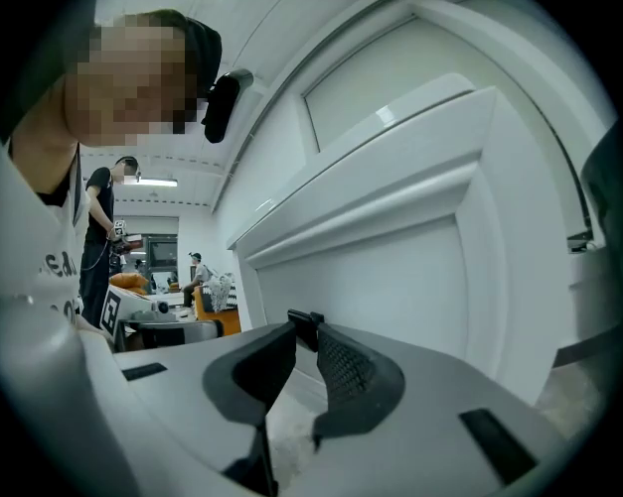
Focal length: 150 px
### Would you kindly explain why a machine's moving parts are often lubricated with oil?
Oil reduces friction between moving parts, which helps limit wear and heat.

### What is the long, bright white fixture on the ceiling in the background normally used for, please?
Lighting the room

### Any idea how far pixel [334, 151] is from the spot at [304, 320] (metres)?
0.27

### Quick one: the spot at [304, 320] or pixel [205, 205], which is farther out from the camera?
pixel [205, 205]

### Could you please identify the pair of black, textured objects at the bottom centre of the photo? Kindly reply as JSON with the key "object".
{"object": "gripper jaws"}

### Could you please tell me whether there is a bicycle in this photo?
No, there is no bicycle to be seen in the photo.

